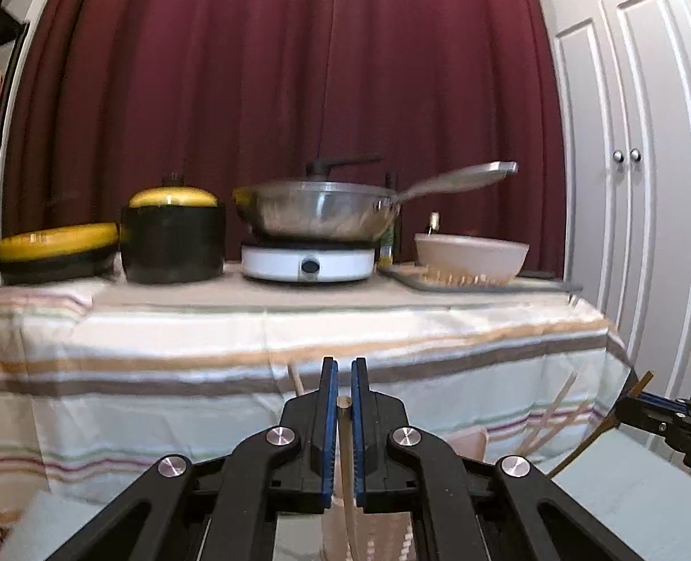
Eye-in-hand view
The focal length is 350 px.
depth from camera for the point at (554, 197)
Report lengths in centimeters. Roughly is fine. 91
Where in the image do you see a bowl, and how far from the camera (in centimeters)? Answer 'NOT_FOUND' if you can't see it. (472, 255), 57 cm
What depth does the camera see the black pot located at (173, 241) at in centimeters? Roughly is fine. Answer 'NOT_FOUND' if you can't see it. 55
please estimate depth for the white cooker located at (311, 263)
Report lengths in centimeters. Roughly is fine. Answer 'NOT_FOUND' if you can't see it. 54
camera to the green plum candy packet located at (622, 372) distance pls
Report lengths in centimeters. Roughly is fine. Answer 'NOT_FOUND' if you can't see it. NOT_FOUND
